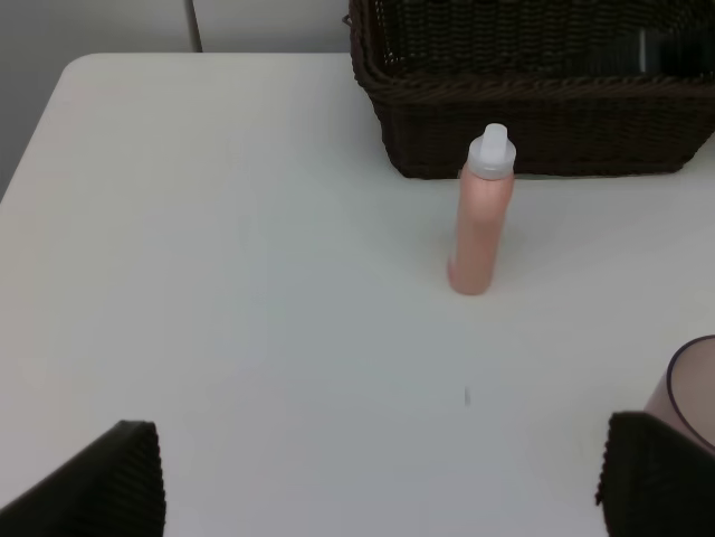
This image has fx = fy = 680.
**Question:** Would lining up on the pink bottle @ (487, 172) mean heading right? Answer yes or no.
**Answer:** Yes

**Question:** left or right to line up w/ the mauve cup?
**Answer:** Right

**Question:** What's the approach-axis offset to the mauve cup from the fingertips? [millimeters]
**Answer:** Around 174 millimeters

